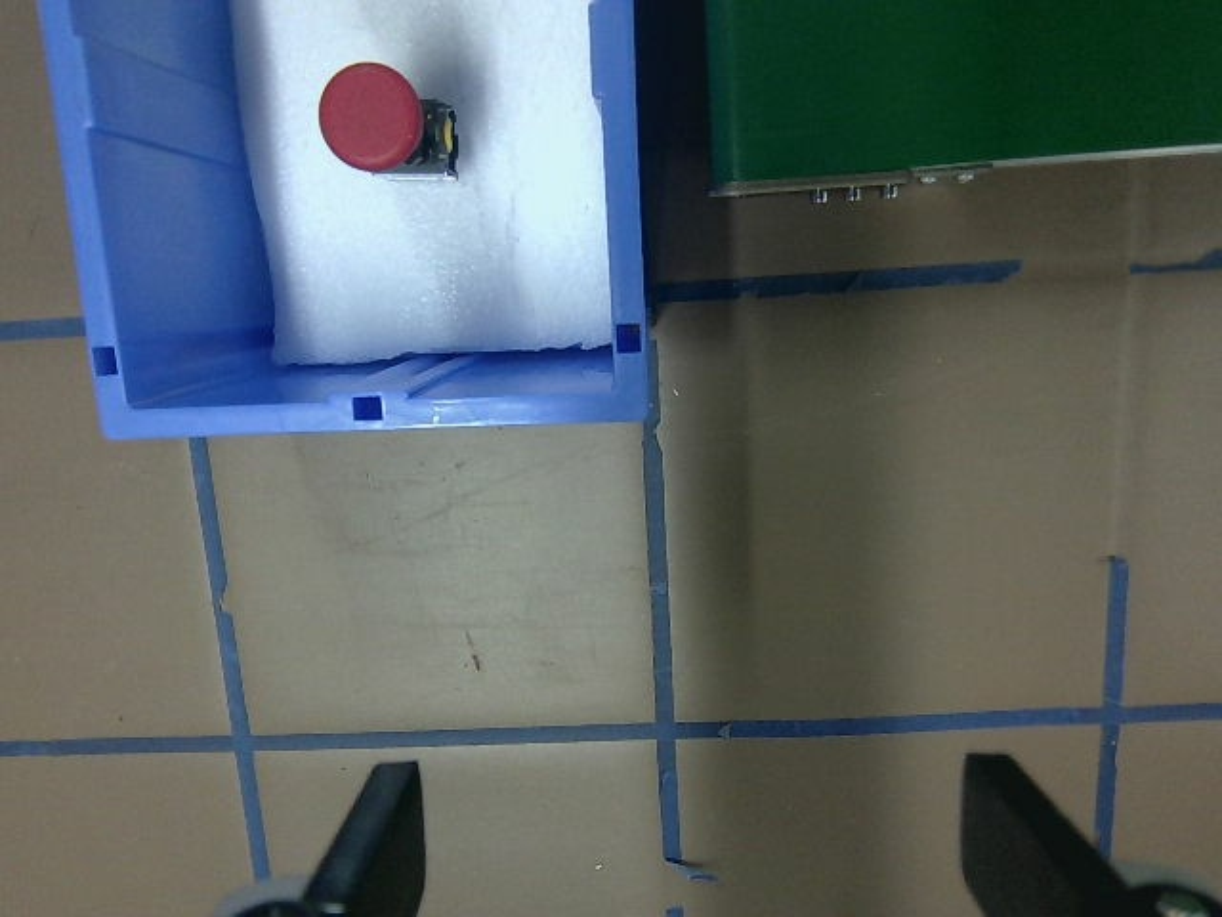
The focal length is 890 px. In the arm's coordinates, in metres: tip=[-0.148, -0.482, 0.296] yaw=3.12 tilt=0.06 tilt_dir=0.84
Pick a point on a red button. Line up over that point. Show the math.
Red button: pixel (371, 115)
Where the gripper would land: (667, 479)
Error right in the picture ≈ -0.107 m
Error up in the picture ≈ 0.159 m
Picture right, in the arm's axes = (cos(yaw), sin(yaw)) = (cos(3.12), sin(3.12)) = (-1.000, 0.022)
Picture up, in the arm's axes = (-sin(yaw), cos(yaw)) = (-0.022, -1.000)
Move = error right * picture right + error up * picture up = -0.107 * (-1.000, 0.022) + 0.159 * (-0.022, -1.000) = (0.104, -0.161) m
New position = tip + move = (-0.148, -0.482) + (0.104, -0.161) = (-0.044, -0.643) m
Distance to move = sqrt(0.104^2 + (-0.161)^2) = 0.192 m
Lined up to begin with (within 0.02 m)? 0.192 >= 0.02, so no
